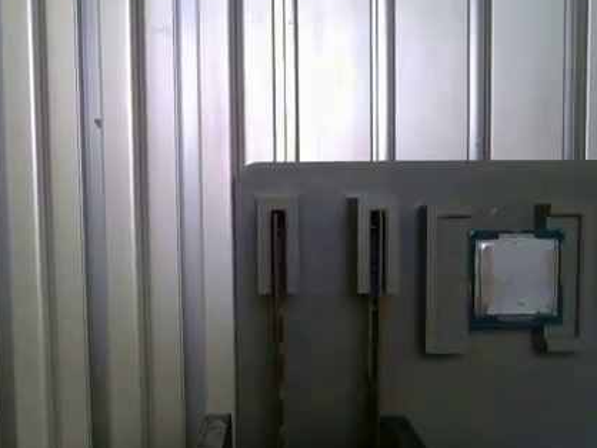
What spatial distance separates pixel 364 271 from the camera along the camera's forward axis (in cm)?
21.1

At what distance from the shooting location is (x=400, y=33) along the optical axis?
0.766 ft

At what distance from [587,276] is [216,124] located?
0.513 ft

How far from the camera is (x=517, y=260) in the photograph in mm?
217

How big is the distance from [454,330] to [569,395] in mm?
59

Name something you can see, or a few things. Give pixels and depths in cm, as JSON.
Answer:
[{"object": "gray holder", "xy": [494, 401], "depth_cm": 22.9}]

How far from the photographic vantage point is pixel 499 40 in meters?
0.236

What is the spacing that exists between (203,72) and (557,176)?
14.7 cm

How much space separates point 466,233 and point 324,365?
0.076 m

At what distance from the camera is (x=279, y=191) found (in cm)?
22.3

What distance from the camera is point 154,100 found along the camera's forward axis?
0.229 m

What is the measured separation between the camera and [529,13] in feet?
0.775

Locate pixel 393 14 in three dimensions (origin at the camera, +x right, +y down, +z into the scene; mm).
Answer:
(38, -84, 234)

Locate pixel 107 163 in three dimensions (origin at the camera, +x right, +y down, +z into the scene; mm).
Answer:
(-78, -25, 227)

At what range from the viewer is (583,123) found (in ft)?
0.781
